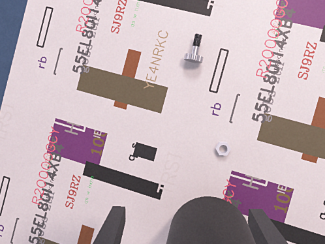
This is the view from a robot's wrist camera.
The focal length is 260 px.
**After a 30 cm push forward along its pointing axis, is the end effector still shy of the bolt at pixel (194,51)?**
nope

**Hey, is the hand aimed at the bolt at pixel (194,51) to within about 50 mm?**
nope

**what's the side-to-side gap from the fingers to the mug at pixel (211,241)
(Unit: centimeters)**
right by 2.0 cm

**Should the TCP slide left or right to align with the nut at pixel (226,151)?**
right

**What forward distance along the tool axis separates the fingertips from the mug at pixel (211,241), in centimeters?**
2.8 cm

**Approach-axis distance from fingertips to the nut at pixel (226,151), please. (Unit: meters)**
0.117 m

